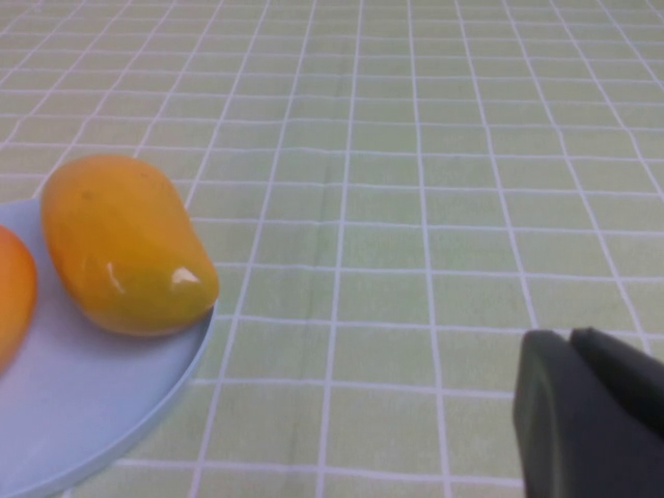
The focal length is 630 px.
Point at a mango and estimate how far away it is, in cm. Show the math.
Pixel: (135, 267)
Edge pixels: (60, 278), (187, 215)
Apparent size = √((187 − 60)² + (278 − 215)²) = 142 px
Actual size ≈ 6.5 cm
Depth = focal length × actual size ÷ apparent size = 630 × 6.5 ÷ 142 = 28.8 cm
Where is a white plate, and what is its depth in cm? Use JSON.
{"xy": [84, 389], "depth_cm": 28.4}
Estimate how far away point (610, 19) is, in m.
0.634
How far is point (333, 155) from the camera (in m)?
0.440
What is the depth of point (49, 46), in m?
0.590
